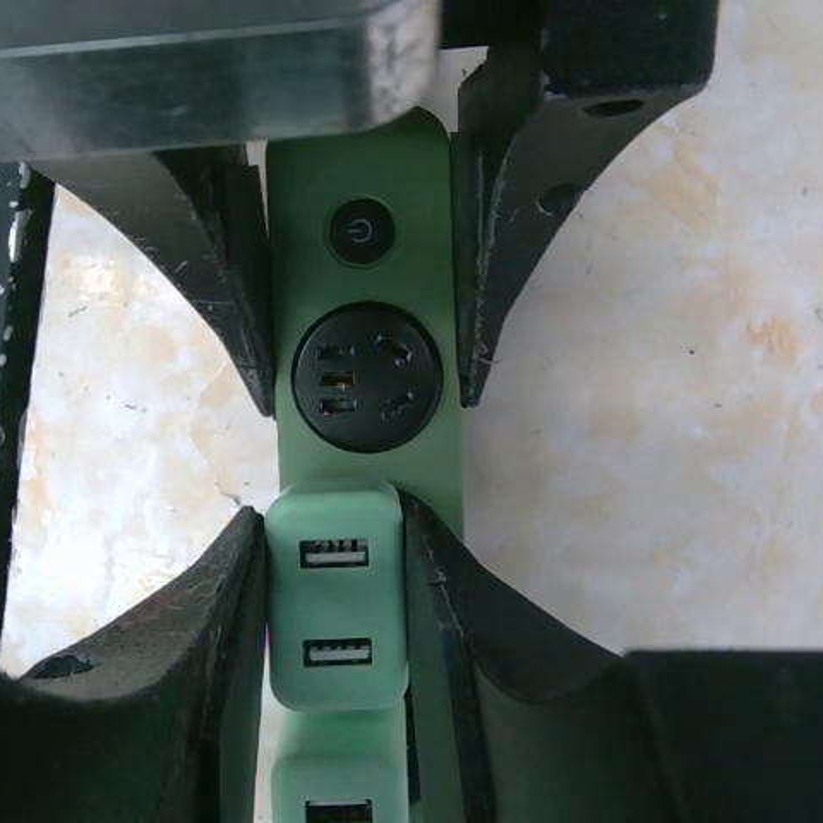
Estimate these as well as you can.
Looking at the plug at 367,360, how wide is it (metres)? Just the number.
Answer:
0.036
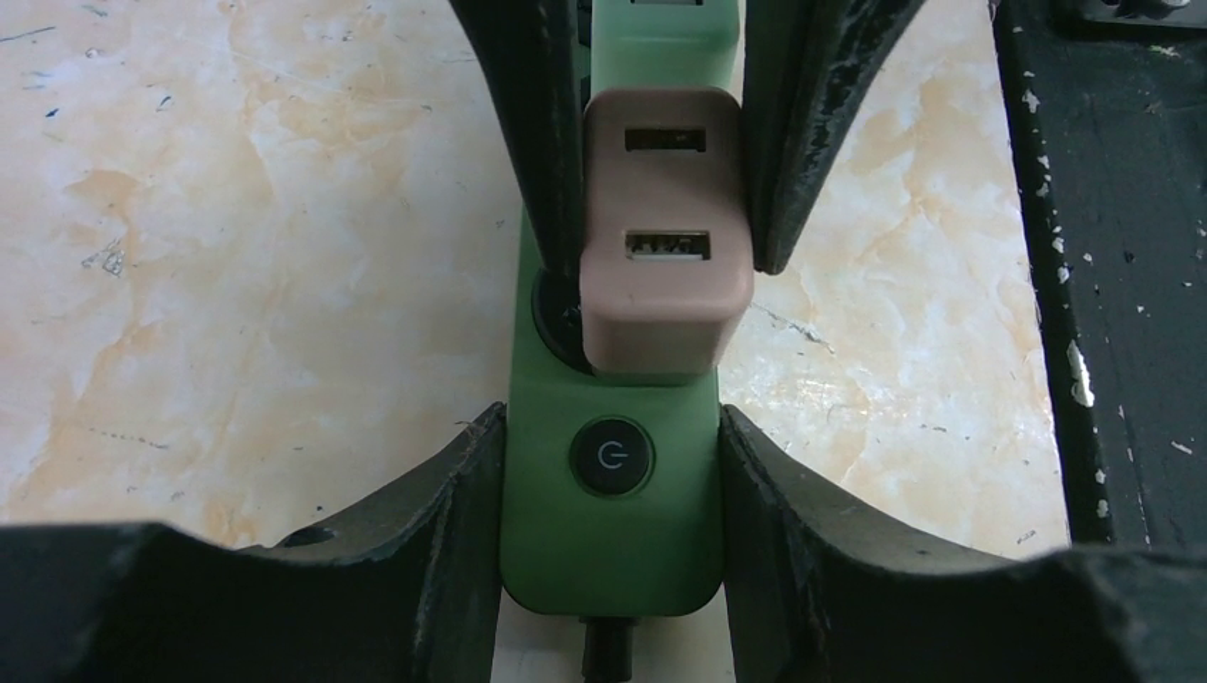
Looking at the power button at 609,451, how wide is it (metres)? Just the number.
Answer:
0.016
